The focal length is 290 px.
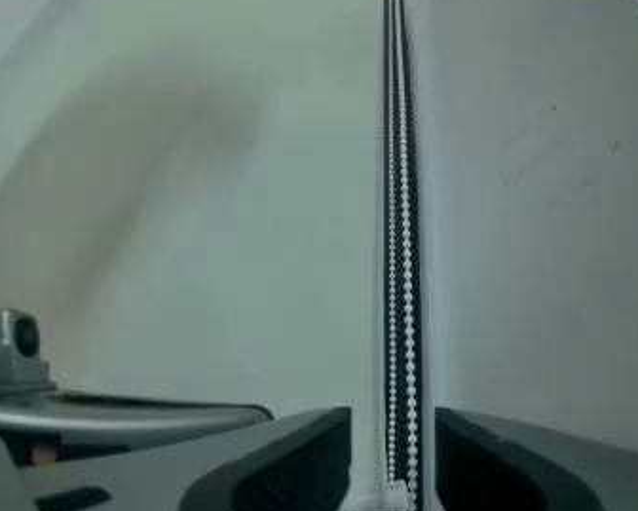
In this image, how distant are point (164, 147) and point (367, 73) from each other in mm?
216

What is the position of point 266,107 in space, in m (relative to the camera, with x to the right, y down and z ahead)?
(-0.054, -0.141, 0.268)

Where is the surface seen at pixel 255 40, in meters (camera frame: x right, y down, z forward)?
(-0.084, -0.246, 0.300)

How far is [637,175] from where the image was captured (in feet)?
0.15

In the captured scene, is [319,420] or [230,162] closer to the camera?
[319,420]

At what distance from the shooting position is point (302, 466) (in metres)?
0.07

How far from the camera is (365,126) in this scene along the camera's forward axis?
0.26m

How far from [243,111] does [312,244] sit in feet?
0.49

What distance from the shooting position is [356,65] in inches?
11.25

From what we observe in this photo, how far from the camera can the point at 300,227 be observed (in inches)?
9.20

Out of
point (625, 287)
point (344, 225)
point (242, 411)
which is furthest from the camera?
point (344, 225)

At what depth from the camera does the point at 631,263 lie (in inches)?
2.18

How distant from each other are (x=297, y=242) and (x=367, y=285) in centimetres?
6.5

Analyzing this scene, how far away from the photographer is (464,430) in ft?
0.24

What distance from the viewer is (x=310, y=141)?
0.26 metres

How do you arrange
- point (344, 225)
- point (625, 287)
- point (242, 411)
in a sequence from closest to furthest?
point (625, 287) < point (242, 411) < point (344, 225)

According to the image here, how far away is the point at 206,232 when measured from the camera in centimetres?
23.4

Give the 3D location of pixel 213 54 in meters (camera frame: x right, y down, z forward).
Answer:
(-0.127, -0.224, 0.294)

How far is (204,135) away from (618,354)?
31.9 centimetres

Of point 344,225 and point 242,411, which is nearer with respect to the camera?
point 242,411

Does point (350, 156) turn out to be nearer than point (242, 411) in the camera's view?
No

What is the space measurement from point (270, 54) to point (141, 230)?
8.85 inches

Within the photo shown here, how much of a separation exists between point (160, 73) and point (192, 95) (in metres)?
0.07
